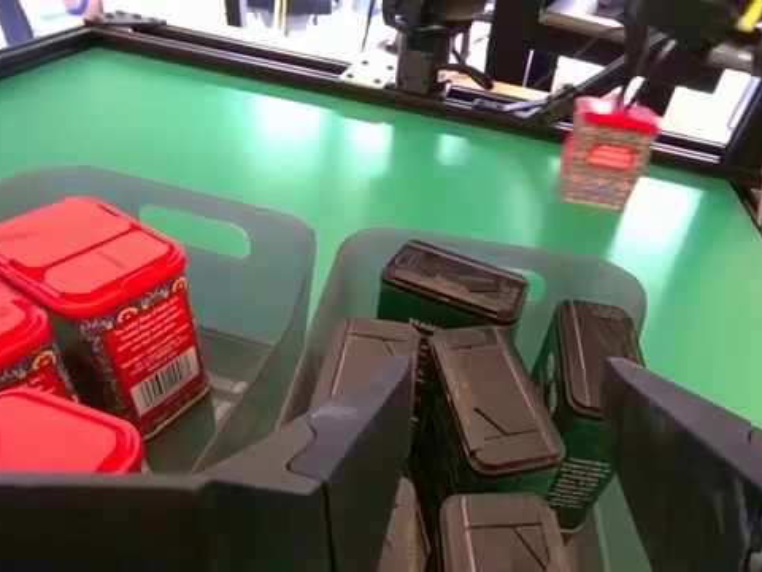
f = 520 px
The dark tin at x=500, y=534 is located 43 mm from the end effector's fingertips.
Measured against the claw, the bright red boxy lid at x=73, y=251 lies left.
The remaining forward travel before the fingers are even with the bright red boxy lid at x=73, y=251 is 83 mm.
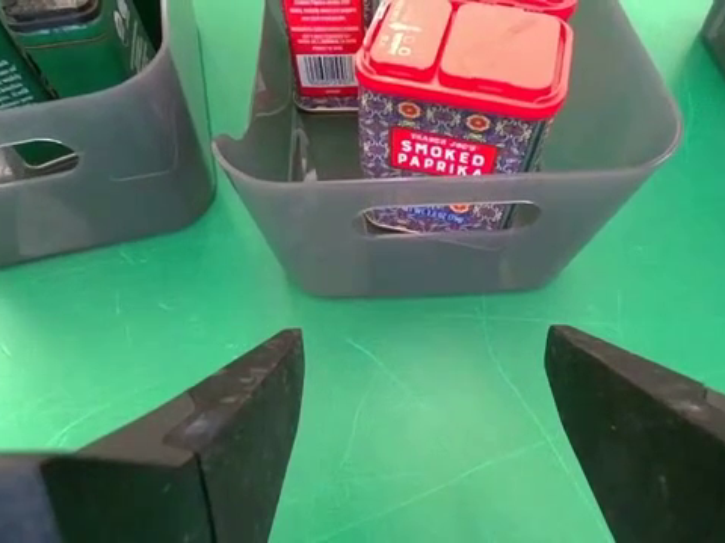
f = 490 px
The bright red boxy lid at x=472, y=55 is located 103 mm from the end effector's fingertips.
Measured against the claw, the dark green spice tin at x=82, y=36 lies left.
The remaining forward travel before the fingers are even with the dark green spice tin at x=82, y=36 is 105 mm.
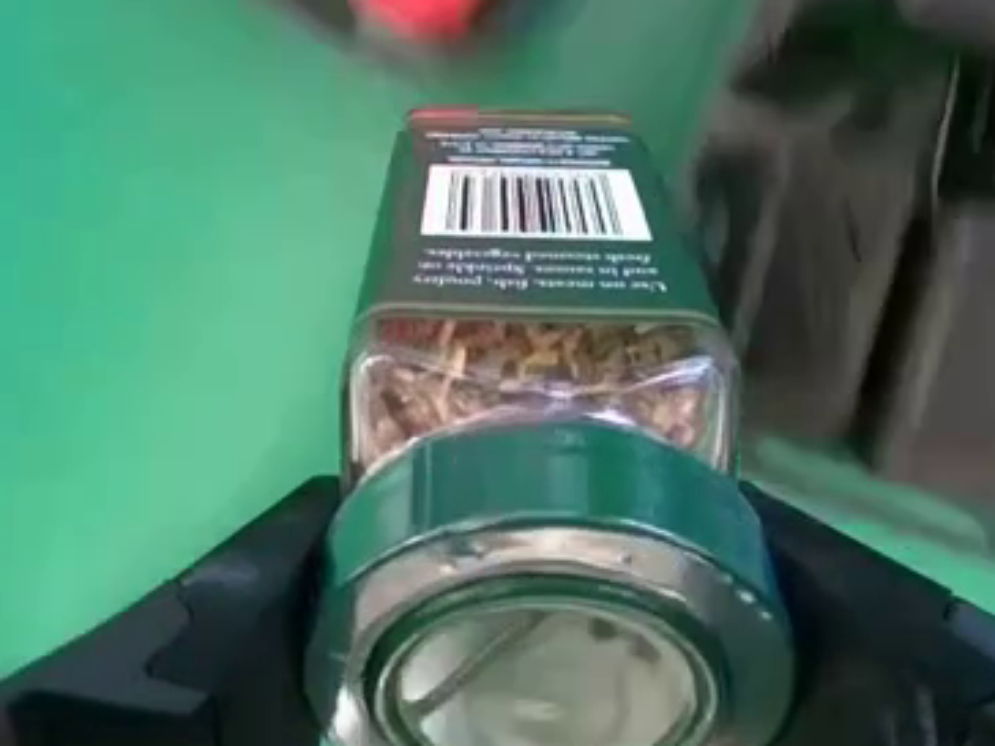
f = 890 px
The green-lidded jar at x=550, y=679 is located 34 mm from the end effector's fingertips.
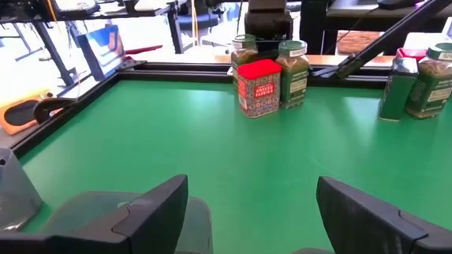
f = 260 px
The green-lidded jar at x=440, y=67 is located 397 mm from the end effector's fingertips.
